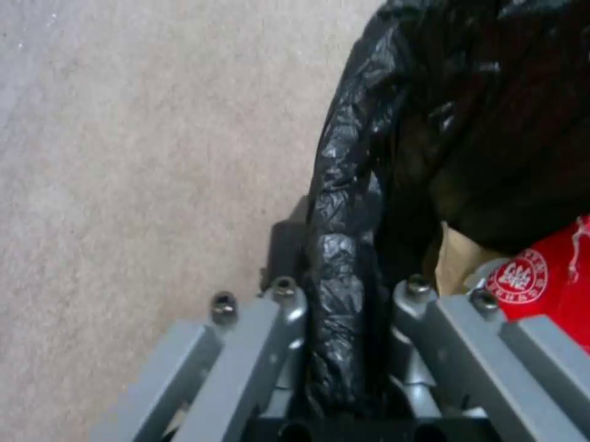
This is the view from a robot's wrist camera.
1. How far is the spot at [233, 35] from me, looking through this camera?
Close to 42.1 centimetres.
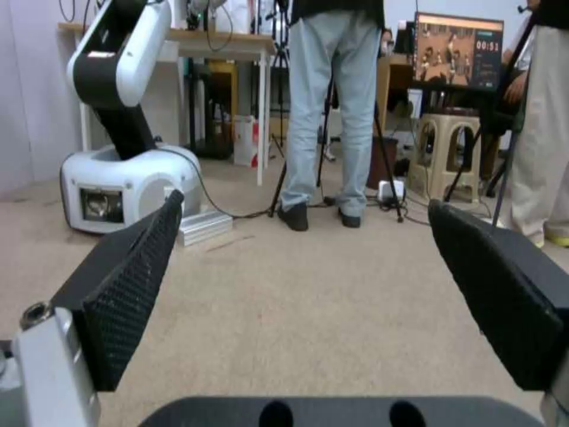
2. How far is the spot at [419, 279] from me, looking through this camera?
Close to 99.7 centimetres.
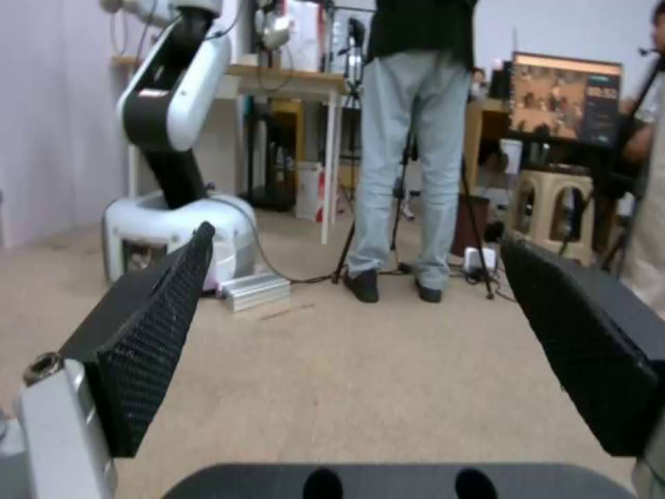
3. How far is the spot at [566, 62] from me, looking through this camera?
Close to 179.0 centimetres.
